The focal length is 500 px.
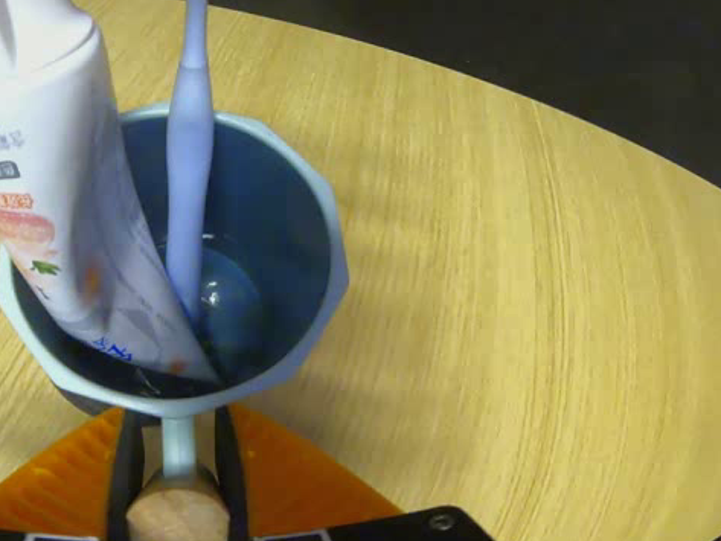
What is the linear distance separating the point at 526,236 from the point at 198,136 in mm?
235

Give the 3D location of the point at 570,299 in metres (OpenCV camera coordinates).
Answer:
(0.134, 0.025, 0.284)

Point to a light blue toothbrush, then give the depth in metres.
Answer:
(191,92), 0.107 metres

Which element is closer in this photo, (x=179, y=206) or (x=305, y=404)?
(x=179, y=206)

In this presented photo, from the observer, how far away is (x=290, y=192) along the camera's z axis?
138 mm

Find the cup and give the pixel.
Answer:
[256, 244]

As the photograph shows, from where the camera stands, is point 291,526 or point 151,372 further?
point 151,372

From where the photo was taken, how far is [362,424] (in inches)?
8.33

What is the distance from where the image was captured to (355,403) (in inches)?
8.48

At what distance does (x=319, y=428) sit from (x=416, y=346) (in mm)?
65

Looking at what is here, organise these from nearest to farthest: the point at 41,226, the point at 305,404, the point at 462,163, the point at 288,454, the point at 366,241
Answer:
the point at 41,226, the point at 288,454, the point at 305,404, the point at 366,241, the point at 462,163

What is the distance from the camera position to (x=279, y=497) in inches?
3.83

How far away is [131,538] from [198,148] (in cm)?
11.0

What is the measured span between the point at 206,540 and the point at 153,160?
0.120m

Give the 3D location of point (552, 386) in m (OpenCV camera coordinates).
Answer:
(0.113, 0.074, 0.252)

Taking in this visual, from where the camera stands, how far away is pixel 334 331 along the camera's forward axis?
9.03 inches

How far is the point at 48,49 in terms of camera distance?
0.053 meters

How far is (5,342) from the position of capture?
0.558 ft

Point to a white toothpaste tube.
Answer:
[34, 137]

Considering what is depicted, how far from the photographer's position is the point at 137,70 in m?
0.287
